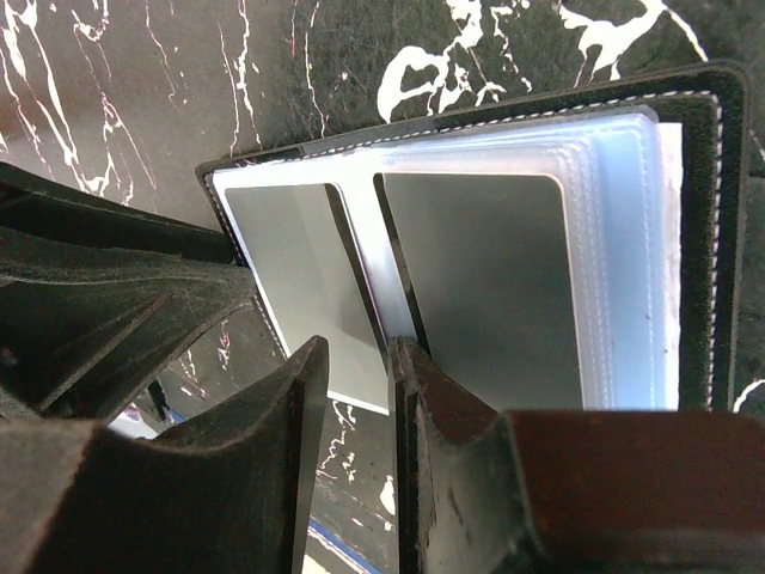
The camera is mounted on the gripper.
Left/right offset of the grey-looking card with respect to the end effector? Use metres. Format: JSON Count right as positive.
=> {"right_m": 0.034}
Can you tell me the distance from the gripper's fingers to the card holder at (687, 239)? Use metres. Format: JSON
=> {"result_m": 0.093}
